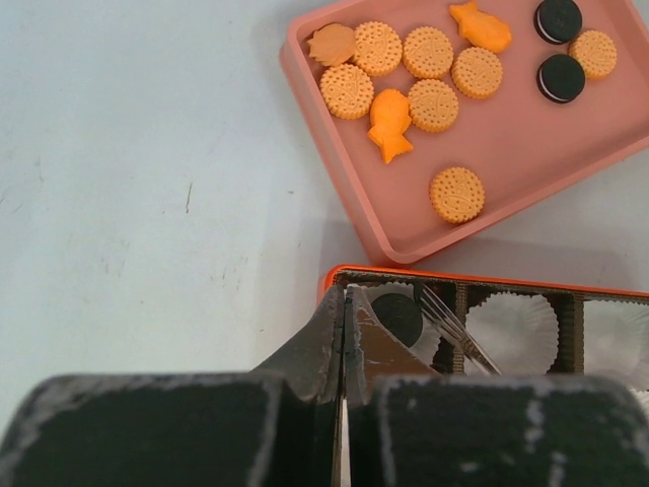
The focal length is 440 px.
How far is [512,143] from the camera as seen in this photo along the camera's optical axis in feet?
1.305

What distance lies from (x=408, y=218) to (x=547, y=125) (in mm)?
172

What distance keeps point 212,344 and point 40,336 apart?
4.95 inches

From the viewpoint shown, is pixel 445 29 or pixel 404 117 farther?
pixel 445 29

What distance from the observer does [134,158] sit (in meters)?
0.366

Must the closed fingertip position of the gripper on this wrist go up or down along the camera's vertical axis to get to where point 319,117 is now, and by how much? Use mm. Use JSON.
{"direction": "up", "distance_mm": 121}

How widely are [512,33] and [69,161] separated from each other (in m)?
0.416

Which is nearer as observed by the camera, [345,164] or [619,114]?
[345,164]

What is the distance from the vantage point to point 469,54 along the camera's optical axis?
0.391 meters

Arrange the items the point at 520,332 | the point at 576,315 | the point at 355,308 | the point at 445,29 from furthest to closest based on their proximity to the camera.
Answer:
the point at 445,29 > the point at 520,332 > the point at 576,315 > the point at 355,308

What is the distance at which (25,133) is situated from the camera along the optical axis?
14.13 inches

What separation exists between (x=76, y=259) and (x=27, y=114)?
0.411 feet

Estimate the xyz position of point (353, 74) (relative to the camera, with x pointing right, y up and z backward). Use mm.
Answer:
(25, 145, -373)

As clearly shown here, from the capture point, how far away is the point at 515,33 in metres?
0.414

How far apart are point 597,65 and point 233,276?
0.399m

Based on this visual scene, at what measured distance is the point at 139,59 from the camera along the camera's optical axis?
379 mm

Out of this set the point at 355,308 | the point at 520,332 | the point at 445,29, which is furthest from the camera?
the point at 445,29

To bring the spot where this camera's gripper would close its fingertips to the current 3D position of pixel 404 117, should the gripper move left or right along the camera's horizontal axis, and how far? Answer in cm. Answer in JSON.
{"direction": "right", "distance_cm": 6.1}

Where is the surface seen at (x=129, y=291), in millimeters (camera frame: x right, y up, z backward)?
(-152, -38, -349)

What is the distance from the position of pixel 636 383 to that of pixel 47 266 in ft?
1.664

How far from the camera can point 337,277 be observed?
0.324 meters

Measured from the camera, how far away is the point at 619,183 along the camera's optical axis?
0.417 meters

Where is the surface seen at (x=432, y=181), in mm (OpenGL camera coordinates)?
(96, 55, -381)

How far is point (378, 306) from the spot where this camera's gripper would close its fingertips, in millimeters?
211

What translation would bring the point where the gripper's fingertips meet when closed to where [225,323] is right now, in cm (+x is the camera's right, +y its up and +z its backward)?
(-8.6, -4.6, -20.5)

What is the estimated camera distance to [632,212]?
0.414 metres

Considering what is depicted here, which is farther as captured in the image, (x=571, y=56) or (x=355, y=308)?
(x=571, y=56)
